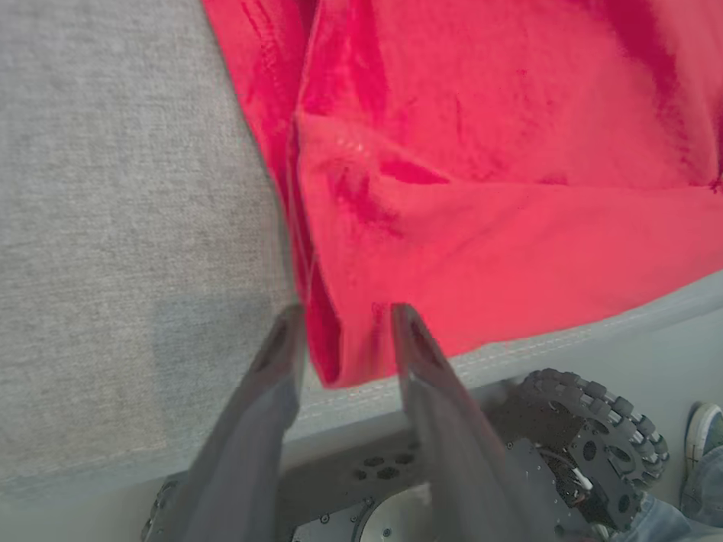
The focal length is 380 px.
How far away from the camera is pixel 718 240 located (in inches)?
7.85

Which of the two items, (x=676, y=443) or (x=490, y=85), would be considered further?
(x=676, y=443)

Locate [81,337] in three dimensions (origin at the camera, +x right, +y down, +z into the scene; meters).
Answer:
(-0.081, 0.020, 0.107)

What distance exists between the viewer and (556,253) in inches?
6.69

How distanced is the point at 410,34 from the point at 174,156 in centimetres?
9.2

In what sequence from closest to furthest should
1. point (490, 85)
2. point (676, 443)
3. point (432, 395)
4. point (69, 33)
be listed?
point (432, 395) → point (69, 33) → point (490, 85) → point (676, 443)

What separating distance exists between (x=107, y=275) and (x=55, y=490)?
74mm

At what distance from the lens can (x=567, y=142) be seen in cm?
16.8

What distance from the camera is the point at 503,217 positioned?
15.3 centimetres

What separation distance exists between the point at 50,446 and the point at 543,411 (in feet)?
1.67

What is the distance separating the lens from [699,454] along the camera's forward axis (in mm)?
734

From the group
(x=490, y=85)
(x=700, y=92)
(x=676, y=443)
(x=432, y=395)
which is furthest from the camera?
(x=676, y=443)

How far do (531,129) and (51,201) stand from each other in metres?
0.17

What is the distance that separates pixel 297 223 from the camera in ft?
0.41

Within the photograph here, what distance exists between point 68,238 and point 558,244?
0.600 feet

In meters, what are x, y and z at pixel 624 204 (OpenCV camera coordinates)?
(0.129, -0.033, 0.182)

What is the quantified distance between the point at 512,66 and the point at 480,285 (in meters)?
0.09

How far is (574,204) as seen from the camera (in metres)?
0.17

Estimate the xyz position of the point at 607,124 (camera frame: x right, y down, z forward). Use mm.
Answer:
(119, -71, 178)

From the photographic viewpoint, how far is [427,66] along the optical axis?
138mm

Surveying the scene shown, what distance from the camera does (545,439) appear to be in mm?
452

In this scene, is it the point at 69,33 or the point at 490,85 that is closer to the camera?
the point at 69,33

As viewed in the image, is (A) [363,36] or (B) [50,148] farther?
(A) [363,36]
